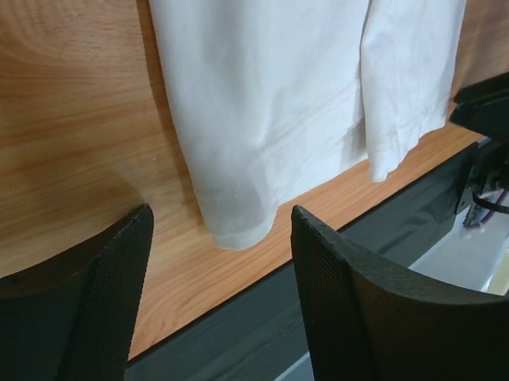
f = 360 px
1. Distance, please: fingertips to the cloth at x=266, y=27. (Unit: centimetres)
Around 7.7 cm, I'd say.
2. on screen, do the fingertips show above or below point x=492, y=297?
In the photo, the fingertips are above point x=492, y=297.
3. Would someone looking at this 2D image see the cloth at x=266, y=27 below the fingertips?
No.
